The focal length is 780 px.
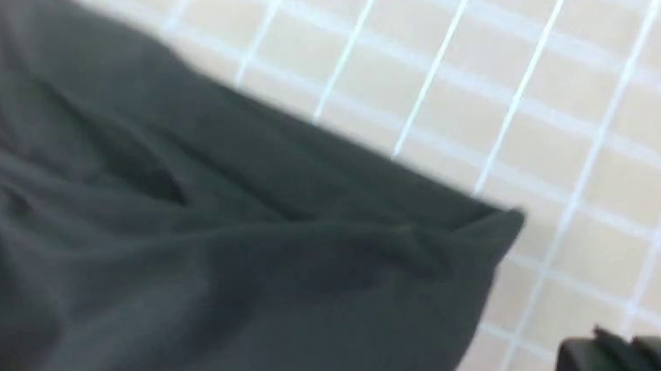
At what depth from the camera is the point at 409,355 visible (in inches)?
14.65

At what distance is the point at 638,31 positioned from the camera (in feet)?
1.41

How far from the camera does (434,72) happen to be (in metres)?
0.43

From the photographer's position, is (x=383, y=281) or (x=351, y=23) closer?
(x=383, y=281)

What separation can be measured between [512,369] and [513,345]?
0.01m

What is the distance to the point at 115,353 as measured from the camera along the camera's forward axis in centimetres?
37.0

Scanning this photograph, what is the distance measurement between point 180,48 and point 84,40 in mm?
51

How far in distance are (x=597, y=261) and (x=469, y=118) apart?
10.0cm

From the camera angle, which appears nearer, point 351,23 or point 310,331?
point 310,331

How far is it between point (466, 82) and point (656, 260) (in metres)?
0.14

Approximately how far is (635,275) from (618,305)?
18mm

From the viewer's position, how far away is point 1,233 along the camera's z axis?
0.39 meters

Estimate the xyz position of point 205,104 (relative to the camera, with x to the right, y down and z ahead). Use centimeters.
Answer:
(-6.6, -4.3, 41.6)

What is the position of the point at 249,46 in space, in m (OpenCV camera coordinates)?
(-0.045, -0.078, 0.437)

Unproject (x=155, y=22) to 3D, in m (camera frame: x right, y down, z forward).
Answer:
(-0.098, -0.092, 0.442)

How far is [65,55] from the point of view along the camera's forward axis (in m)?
0.42

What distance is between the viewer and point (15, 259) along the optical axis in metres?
0.39

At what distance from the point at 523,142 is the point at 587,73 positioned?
0.169 feet

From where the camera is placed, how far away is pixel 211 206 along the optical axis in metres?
0.39

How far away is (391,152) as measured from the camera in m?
0.42
